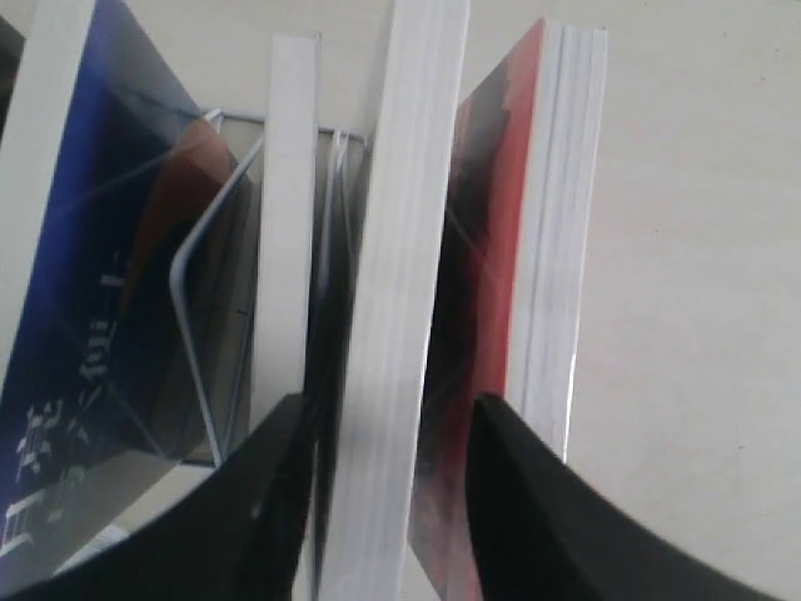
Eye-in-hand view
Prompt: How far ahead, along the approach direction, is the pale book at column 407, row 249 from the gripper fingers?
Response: 2.8 cm

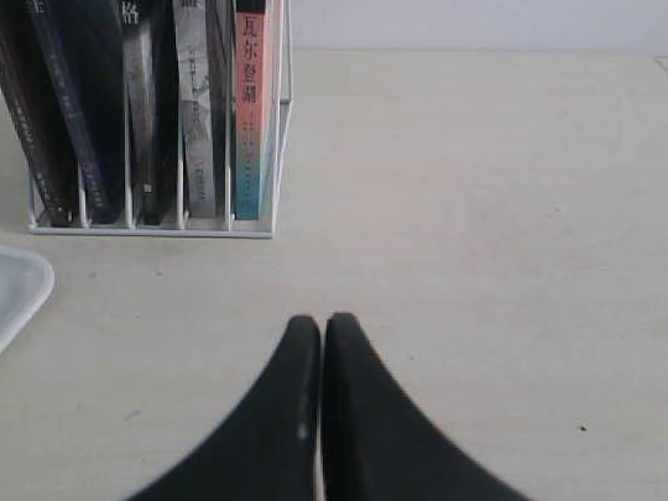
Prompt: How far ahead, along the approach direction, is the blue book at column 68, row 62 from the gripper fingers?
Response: 25.8 cm

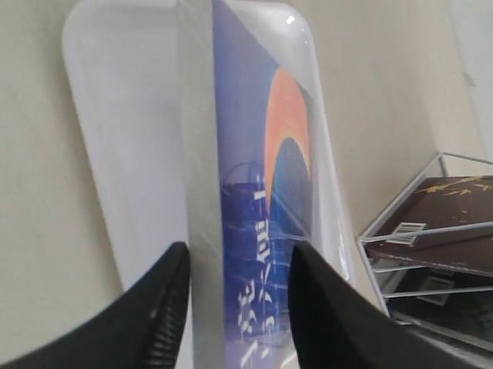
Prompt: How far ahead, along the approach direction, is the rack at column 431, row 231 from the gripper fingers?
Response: 19.0 cm

